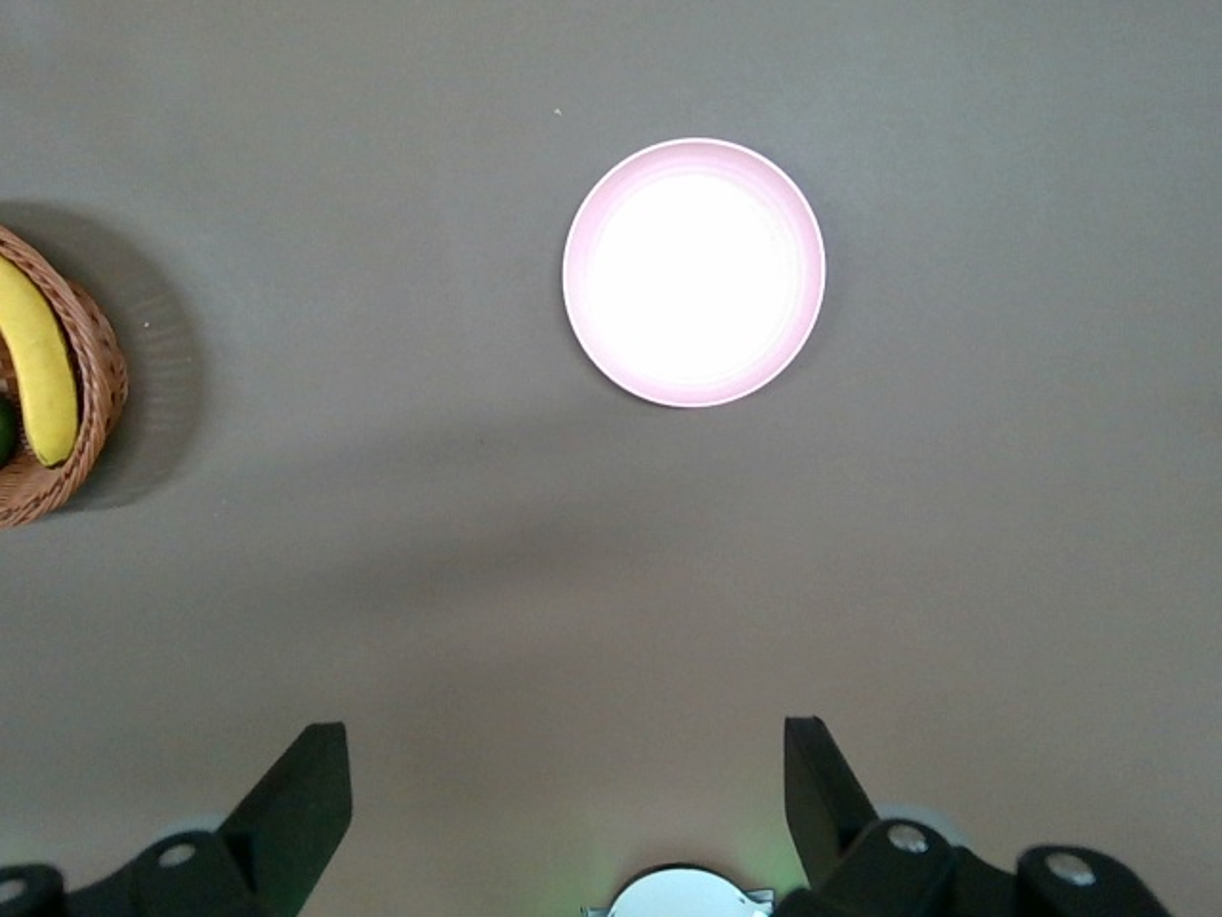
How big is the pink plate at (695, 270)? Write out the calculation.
True span ≈ 19.9 cm
Opposite edges: (694, 138), (694, 407)
Span in the image = 407 − 138 = 269 px
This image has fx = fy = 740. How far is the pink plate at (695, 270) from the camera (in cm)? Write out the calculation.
Depth = focal length × true span ÷ span in the image = 740 × 19.9 ÷ 269 = 54.7 cm
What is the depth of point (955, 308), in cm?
57.5
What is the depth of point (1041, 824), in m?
0.68
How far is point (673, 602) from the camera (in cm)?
63.8
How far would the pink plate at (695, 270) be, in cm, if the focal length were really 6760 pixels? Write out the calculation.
Depth = focal length × true span ÷ span in the image = 6760 × 19.9 ÷ 269 = 500.1 cm
